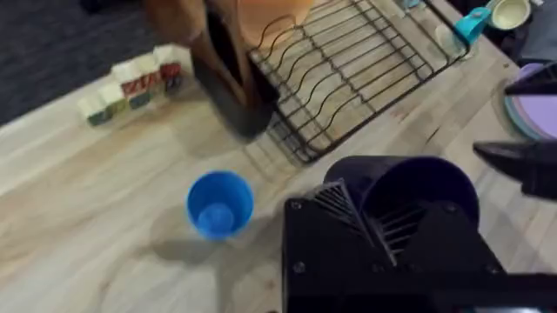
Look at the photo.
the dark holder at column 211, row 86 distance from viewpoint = 0.44 m
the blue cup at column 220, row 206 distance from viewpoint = 0.46 m
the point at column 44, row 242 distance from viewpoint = 0.40 m
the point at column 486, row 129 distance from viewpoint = 0.64 m
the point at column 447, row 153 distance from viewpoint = 0.60 m
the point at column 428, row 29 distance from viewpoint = 0.71 m
